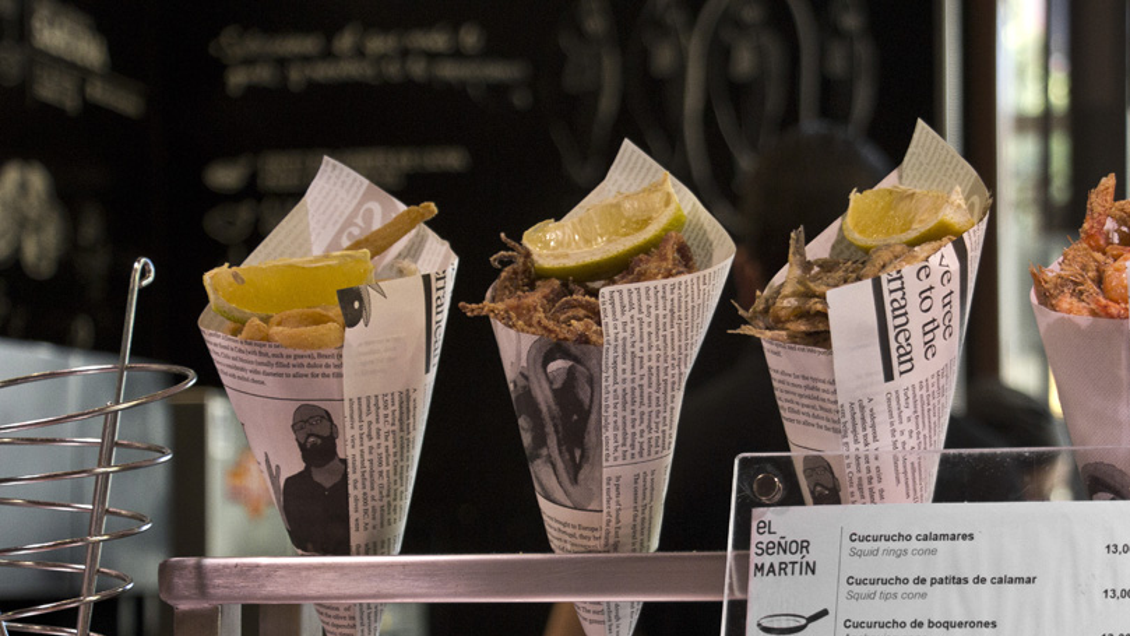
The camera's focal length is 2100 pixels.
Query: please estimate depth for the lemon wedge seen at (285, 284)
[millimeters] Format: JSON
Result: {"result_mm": 949}
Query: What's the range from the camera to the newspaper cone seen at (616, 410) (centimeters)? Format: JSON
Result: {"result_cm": 93.8}
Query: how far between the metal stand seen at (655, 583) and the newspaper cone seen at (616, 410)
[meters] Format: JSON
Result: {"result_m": 0.083}
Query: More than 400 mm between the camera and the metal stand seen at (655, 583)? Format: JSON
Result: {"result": true}
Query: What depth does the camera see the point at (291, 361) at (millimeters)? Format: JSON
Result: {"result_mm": 951}
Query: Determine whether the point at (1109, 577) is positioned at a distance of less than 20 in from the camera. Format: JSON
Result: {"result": false}
